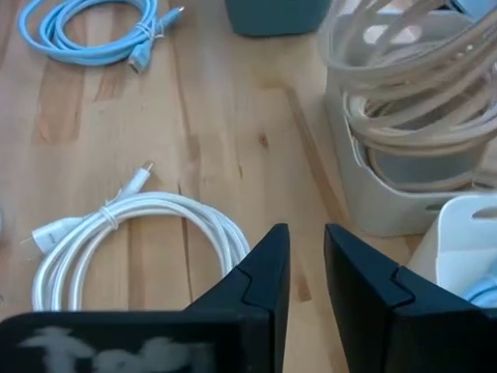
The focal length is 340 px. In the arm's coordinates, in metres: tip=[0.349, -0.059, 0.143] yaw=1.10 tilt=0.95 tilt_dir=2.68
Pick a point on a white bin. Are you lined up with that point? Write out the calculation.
White bin: pixel (449, 181)
Spot straight below the gripper: (297, 334)
Error right in the image ≈ 0.105 m
Error up in the image ≈ 0.087 m
Image right, in the arm's axes = (cos(yaw), sin(yaw)) = (cos(1.10), sin(1.10)) = (0.454, 0.891)
Image up, in the arm's axes = (-sin(yaw), cos(yaw)) = (-0.891, 0.454)
Move = error right × image right + error up × image up = 0.105 × (0.454, 0.891) + 0.087 × (-0.891, 0.454) = (-0.030, 0.133) m
Goal = tip + move = (0.349, -0.059) + (-0.030, 0.133) = (0.319, 0.074) m
Length of the move = √((-0.030)² + 0.133²) = 0.136 m
Lined up (within 0.02 m)? 0.136 ≥ 0.02, so no
